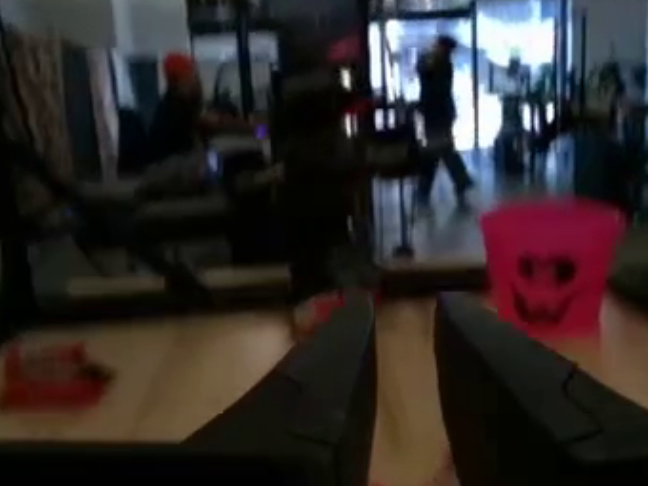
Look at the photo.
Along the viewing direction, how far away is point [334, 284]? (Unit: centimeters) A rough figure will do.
78 cm

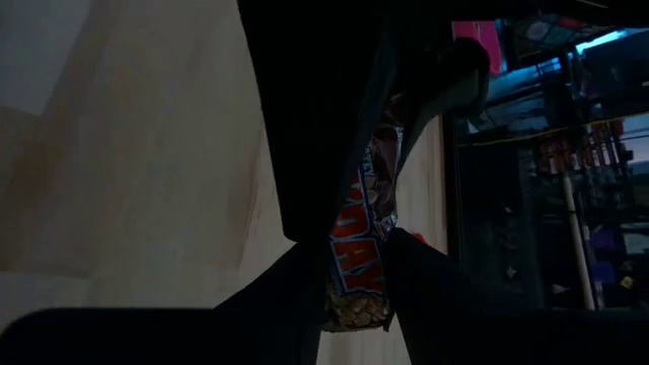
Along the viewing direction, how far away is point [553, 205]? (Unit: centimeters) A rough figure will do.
265 cm

